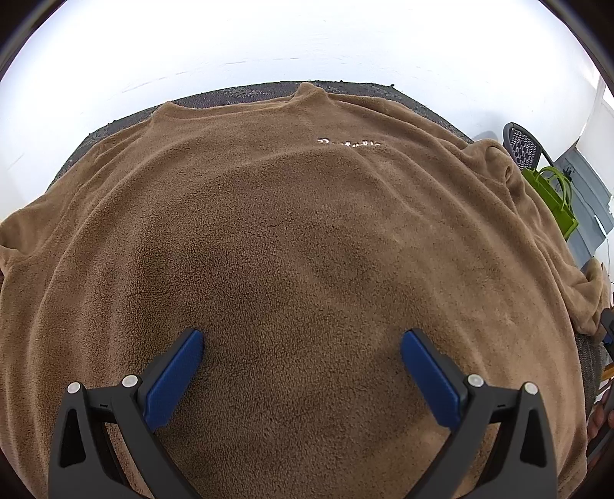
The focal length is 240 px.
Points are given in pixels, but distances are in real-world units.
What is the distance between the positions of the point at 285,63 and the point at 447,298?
534mm

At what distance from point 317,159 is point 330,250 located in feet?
0.303

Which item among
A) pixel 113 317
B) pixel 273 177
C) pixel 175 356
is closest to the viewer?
pixel 175 356

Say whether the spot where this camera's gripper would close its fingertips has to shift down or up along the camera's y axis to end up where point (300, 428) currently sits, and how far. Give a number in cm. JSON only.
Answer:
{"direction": "down", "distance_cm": 4.4}

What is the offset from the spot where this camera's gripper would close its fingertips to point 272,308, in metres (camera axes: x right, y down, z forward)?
(-0.015, -0.009, -0.008)

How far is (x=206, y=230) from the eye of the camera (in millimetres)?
144

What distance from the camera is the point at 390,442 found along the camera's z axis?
0.084 metres

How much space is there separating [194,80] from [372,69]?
1.435 feet

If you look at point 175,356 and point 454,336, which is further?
point 454,336

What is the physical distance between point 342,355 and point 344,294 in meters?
0.035

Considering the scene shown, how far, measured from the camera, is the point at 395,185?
0.625 feet

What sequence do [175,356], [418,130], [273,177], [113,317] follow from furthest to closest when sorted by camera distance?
[418,130] → [273,177] → [113,317] → [175,356]

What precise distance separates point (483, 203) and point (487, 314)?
120mm

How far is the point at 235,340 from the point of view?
0.112m

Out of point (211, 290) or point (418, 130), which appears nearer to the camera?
point (211, 290)

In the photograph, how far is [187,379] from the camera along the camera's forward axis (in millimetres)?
85

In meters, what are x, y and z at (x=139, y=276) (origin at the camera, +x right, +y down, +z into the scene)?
(-0.099, 0.011, 0.119)

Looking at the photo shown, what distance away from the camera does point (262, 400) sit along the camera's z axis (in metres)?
0.095

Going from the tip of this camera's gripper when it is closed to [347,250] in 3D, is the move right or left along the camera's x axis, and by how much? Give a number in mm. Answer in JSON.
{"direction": "right", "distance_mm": 29}

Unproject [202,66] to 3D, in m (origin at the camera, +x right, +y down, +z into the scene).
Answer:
(-0.196, -0.382, 0.321)

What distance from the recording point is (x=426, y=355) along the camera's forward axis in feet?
0.267

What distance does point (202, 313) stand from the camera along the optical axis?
11.8 centimetres

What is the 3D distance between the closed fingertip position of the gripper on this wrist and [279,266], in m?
0.033

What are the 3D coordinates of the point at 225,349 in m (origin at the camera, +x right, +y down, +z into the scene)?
(-0.038, 0.046, 0.109)

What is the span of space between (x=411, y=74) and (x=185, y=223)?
0.743 m

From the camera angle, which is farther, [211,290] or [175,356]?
[211,290]

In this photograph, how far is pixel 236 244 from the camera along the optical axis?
0.141 meters
